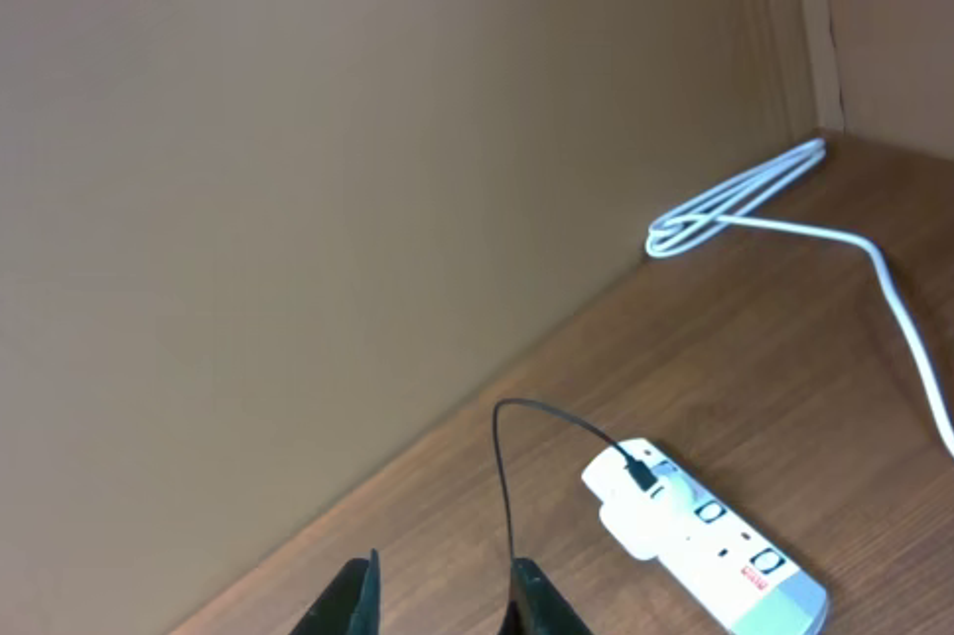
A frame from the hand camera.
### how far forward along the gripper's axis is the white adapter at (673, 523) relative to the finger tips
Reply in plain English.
For the fingertips to be even with the white adapter at (673, 523), the arm must advance 0.308 m.

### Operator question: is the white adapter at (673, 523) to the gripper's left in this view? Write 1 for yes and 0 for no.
0

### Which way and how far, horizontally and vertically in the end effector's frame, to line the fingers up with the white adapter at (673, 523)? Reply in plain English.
The alignment correction needed for the white adapter at (673, 523) in the gripper frame is 0.170 m to the right and 0.241 m down.

